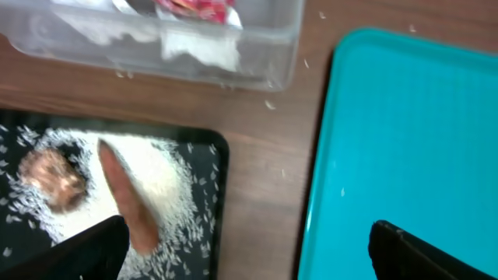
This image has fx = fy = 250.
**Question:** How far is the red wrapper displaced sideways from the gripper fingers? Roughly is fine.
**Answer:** That's 4 centimeters to the left.

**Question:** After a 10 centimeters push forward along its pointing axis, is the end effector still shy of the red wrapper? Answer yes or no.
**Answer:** yes

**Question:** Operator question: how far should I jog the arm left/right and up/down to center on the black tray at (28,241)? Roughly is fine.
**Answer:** 22 centimeters to the left and 13 centimeters down in the end effector's frame.

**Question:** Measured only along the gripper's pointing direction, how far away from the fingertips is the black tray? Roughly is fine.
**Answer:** Close to 11 centimeters.

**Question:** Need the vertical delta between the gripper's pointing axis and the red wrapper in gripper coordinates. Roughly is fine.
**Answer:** Approximately 8 centimeters up.

